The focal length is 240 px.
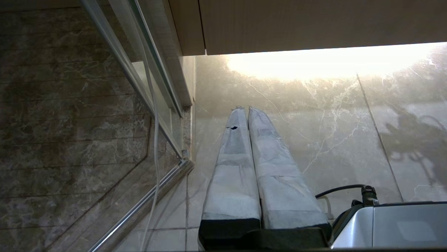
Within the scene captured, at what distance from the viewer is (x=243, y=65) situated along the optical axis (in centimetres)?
79.6

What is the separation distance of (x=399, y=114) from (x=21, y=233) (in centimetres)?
103.4

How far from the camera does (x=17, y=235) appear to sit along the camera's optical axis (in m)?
0.524

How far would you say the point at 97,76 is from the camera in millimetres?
718

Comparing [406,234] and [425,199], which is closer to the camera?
[406,234]

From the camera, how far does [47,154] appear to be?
1.973 ft

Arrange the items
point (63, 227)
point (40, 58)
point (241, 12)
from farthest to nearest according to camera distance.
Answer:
point (40, 58) > point (63, 227) > point (241, 12)

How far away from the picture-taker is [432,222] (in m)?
0.381

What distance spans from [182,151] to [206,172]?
0.283ft

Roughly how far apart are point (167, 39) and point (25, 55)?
59.6 cm

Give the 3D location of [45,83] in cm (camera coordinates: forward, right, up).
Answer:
(70.4, -52.7, 12.5)

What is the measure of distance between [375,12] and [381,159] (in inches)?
15.09

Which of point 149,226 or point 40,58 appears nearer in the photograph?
point 149,226

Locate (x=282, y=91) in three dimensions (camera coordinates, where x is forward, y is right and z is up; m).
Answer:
(0.756, 0.179, 0.108)

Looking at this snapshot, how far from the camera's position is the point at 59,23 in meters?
0.803

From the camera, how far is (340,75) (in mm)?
789

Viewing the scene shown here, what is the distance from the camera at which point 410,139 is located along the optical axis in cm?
68.9

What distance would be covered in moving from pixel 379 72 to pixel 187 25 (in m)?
0.668

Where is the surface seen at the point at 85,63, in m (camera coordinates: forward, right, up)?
(0.738, -0.429, 0.192)

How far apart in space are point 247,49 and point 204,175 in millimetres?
330

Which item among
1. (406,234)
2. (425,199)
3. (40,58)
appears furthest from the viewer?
(40,58)

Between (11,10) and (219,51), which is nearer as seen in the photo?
(219,51)

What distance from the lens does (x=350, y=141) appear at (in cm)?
68.4
